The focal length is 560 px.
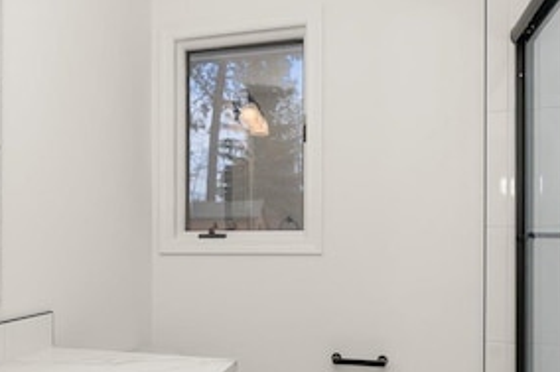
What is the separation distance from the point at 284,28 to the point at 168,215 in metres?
0.89

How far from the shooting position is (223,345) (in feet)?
7.33

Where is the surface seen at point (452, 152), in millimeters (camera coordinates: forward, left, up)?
(2178, -613, 109)

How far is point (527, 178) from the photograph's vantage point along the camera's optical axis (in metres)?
2.08

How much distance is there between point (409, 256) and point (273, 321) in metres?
0.58

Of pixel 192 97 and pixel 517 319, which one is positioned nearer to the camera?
pixel 517 319

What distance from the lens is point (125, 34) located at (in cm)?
216

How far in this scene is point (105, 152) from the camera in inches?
76.3

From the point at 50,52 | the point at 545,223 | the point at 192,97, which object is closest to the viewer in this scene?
the point at 50,52

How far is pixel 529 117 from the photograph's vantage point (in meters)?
2.09

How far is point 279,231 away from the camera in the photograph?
231 cm

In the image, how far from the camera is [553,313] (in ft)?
5.97

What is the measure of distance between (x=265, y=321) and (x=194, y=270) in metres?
0.36

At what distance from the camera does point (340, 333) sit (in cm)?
217

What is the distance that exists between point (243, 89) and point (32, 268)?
1279 mm

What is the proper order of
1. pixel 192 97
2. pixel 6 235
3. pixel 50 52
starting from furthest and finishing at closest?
pixel 192 97 → pixel 50 52 → pixel 6 235

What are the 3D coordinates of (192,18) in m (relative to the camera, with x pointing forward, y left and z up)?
(2.41, 0.38, 0.69)

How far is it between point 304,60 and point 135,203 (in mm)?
880

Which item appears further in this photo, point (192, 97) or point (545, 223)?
point (192, 97)

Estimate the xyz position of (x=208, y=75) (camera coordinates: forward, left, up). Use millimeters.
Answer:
(2487, 326, 468)

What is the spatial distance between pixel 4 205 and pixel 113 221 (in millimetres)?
627

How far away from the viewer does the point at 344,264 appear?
7.22 feet

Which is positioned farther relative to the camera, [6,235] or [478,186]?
[478,186]
